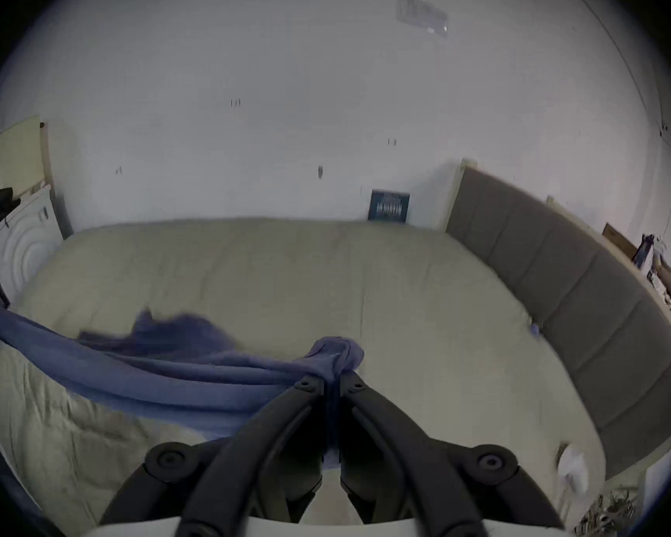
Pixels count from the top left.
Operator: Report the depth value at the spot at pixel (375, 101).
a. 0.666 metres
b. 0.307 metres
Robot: a.
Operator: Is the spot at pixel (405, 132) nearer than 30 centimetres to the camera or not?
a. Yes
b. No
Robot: b.
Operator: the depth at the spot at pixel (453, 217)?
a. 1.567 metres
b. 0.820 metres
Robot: b.
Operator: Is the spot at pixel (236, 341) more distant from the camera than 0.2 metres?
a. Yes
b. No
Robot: a.
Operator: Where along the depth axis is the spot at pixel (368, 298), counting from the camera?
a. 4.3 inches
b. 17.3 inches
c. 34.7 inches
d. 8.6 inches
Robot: b.
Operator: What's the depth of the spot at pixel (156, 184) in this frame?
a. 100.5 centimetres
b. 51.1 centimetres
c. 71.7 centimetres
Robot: c.
